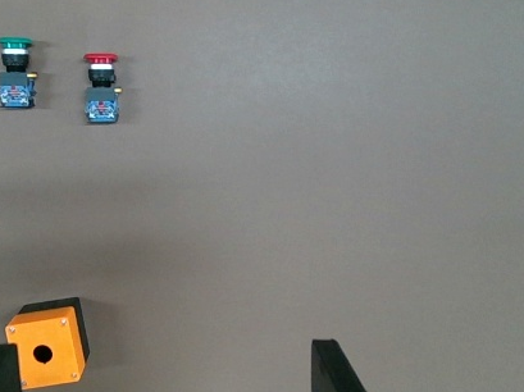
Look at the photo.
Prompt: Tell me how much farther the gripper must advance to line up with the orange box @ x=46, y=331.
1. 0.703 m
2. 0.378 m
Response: 2

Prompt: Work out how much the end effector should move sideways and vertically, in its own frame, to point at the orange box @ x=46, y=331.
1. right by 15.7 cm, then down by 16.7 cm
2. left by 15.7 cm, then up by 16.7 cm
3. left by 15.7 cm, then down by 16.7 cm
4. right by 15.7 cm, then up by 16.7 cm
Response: 3

